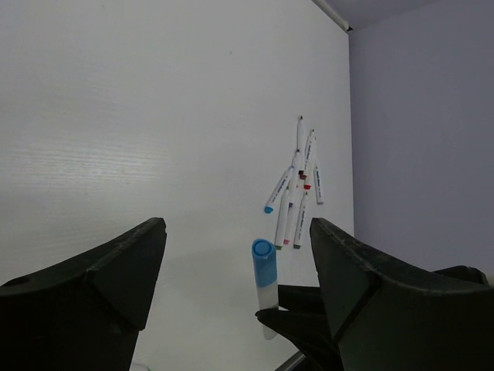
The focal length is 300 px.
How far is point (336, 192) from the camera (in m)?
0.697
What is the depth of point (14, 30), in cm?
23.6
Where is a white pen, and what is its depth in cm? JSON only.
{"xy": [282, 185], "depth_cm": 52.0}
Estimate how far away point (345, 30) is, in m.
0.777
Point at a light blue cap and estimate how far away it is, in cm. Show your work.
Position in the image: (263, 249)
Edges: (254, 263), (275, 262)
Size in the image = √((275 − 254)² + (263 − 262)²) = 21 px
Actual size ≈ 1.2 cm
Distance = focal length × actual size / size in the image = 300 × 1.2 / 21 = 17.1 cm
